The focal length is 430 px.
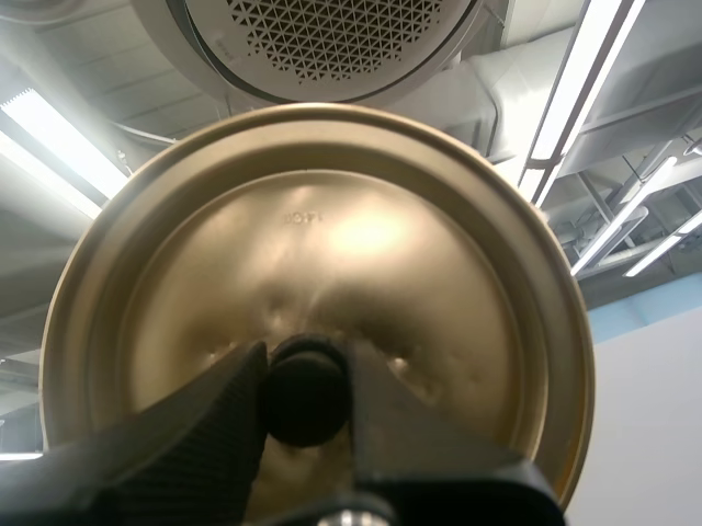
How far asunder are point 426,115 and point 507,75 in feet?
1.529

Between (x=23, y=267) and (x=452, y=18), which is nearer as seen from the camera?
(x=452, y=18)

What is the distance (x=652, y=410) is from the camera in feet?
1.539

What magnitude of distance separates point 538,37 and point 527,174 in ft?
2.239

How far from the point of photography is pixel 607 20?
4.626ft

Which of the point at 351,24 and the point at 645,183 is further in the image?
the point at 645,183

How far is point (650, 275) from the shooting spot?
191.67 inches

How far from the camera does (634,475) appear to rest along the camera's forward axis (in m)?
0.446

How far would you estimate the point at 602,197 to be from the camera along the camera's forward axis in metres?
4.250

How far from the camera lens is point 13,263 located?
6.975 ft

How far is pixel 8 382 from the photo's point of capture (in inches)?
166.30

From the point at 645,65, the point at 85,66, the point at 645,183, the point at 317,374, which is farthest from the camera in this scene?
the point at 645,183

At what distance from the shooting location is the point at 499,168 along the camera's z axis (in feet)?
7.543

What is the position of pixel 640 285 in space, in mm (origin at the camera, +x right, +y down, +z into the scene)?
(3227, 274, 4848)

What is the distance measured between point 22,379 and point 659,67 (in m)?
5.692

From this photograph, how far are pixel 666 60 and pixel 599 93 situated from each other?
12.23 inches

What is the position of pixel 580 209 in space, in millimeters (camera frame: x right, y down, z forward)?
(2302, -538, 4395)
